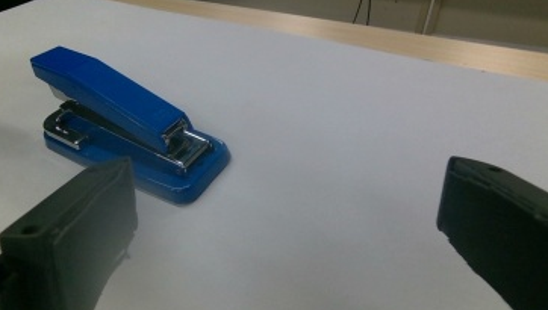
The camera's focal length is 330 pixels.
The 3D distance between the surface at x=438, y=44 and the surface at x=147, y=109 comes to 318 mm.
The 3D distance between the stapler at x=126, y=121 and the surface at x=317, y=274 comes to 129 mm.
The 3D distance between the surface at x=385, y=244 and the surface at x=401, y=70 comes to 173 mm.
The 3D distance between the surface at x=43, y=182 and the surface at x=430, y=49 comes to 369 mm.
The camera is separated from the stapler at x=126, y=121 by 180 mm.
